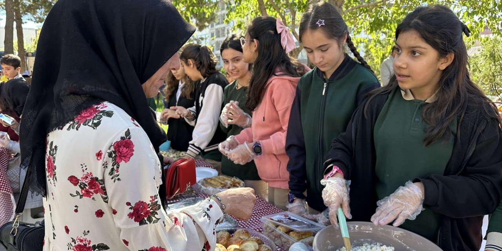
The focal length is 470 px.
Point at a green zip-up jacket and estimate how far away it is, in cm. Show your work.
Position in the image: (322, 123)
Opposite edges: (295, 194), (347, 55)
Size in pixels = sqrt((347 - 295)^2 + (194 - 55)^2) = 148 px
Physical size: about 63.8 cm
Depth = focal length * physical size / size in pixels = 470 * 63.8 / 148 = 202.6 cm
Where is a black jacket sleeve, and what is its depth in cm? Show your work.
Position in the image: (297, 150)
Opposite edges: (297, 87), (297, 197)
Size in pixels = 197 - 87 = 110 px
Physical size: about 49.2 cm
Depth = focal length * physical size / size in pixels = 470 * 49.2 / 110 = 210.2 cm
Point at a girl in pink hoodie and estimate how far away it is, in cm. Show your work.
Position in the image: (267, 105)
Opposite edges: (269, 200), (270, 18)
Size in pixels = sqrt((270 - 269)^2 + (200 - 18)^2) = 182 px
Physical size: about 89.3 cm
Depth = focal length * physical size / size in pixels = 470 * 89.3 / 182 = 230.6 cm
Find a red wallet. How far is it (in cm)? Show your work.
Position in the image: (179, 177)
Opposite edges: (167, 197), (191, 159)
Size in pixels = sqrt((191 - 167)^2 + (197 - 159)^2) = 45 px
Physical size: about 15.6 cm
Depth = focal length * physical size / size in pixels = 470 * 15.6 / 45 = 162.9 cm
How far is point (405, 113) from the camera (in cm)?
165.6
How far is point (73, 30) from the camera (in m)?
1.28
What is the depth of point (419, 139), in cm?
159.4
